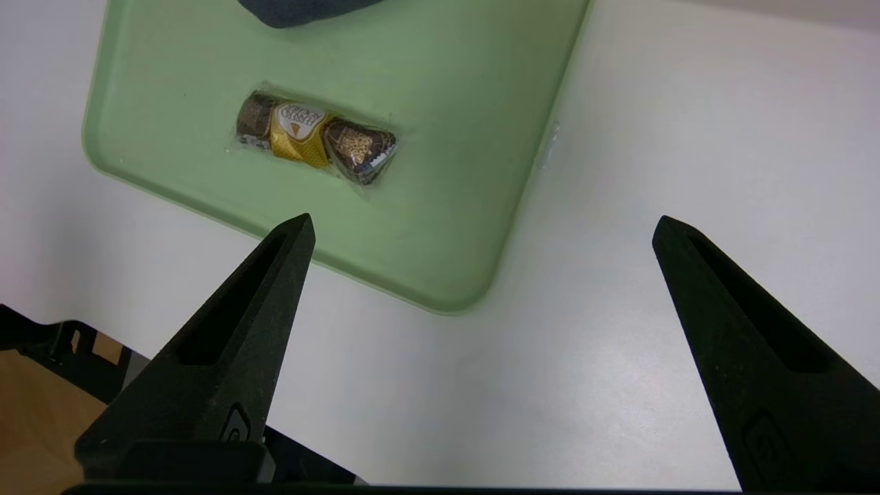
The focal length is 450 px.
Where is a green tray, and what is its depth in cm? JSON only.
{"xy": [441, 66], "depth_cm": 30.1}
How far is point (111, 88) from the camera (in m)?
0.384
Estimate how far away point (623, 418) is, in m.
0.276
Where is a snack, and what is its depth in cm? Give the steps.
Pixel: (285, 126)
Opposite edges: (307, 162), (325, 109)
Apparent size = √((325 - 307)² + (162 - 109)²) = 56 px
True size ≈ 3.8 cm
Distance from the camera = focal length · true size / apparent size = 450 · 3.8 / 56 = 30.5 cm
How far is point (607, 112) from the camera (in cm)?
27.4
